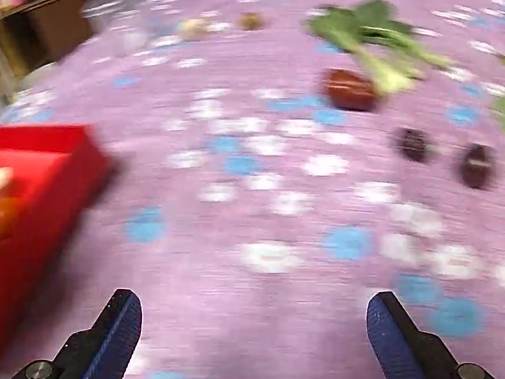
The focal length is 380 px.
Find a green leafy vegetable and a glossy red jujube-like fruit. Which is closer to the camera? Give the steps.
Green leafy vegetable: at (372, 41), depth ≈ 35.1 cm
Glossy red jujube-like fruit: at (350, 87), depth ≈ 26.8 cm
Comparison: 26.8 < 35.1
Answer: glossy red jujube-like fruit
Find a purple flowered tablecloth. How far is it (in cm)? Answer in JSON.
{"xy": [258, 202], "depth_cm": 23.2}
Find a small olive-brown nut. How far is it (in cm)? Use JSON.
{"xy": [250, 19], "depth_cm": 42.5}
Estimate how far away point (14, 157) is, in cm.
31.1
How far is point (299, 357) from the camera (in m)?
0.160
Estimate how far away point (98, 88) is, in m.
0.405
